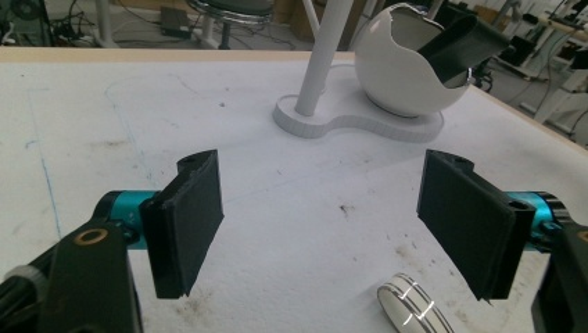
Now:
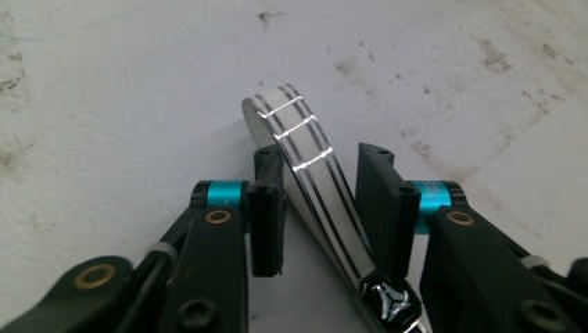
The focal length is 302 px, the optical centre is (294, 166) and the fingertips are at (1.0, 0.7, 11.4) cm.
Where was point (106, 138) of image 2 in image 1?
[262, 292]
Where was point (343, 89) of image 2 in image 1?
[404, 268]
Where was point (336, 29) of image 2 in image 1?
[388, 222]
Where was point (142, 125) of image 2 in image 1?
[284, 284]
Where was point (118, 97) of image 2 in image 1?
[263, 260]
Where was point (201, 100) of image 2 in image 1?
[320, 268]
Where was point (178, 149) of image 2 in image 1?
[314, 306]
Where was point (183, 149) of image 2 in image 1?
[318, 306]
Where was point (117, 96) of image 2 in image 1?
[262, 259]
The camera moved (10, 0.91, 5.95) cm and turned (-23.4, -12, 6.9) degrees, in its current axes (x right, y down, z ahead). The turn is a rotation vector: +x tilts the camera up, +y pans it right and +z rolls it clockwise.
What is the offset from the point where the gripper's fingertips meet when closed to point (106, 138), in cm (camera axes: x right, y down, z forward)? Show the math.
In image 1: (262, 292)
Lens distortion: small
With the camera's turn undone = (262, 292) rotated by (23.4, 12, -6.9) degrees = (333, 161)
Disparity in x = 333 - 106 = 227 px
Pixels from centre = 333 - 294 = 39 px
Depth = (focal length · move right - pixels from centre · move ahead) / disparity = (302 · 10 - 39 · 5.95) / 227 = (3020 - 232.05) / 227 = 2787.95 / 227 = 12.3 cm
Right of the camera = (x - centre x) · depth / focal length = (106 - 294) · 12.3 / 302 = -7.7 cm
Down from the camera = (y - centre y) · depth / focal length = (138 - 166) · 12.3 / 302 = -1.1 cm
Offset = (right, down, depth) - fingertips = (-7.7, -1.1, 12.3) - (1.0, 0.7, 11.4) = (-8.7, -1.8, 0.9) cm
Between the fingers? no
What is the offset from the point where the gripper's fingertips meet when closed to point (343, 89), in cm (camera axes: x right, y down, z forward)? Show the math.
In image 1: (404, 268)
Lens distortion: small
With the camera's turn undone = (404, 268) rotated by (23.4, 12, -6.9) degrees = (481, 126)
Disparity in x = 481 - 343 = 138 px
Pixels from centre = 481 - 294 = 187 px
Depth = (focal length · move right - pixels from centre · move ahead) / disparity = (302 · 10 - 187 · 5.95) / 138 = (3020 - 1112.65) / 138 = 1907.35 / 138 = 13.8 cm
Right of the camera = (x - centre x) · depth / focal length = (343 - 294) · 13.8 / 302 = 2.2 cm
Down from the camera = (y - centre y) · depth / focal length = (89 - 166) · 13.8 / 302 = -3.5 cm
Offset = (right, down, depth) - fingertips = (2.2, -3.5, 13.8) - (1.0, 0.7, 11.4) = (1.2, -4.2, 2.4) cm
Between the fingers? no
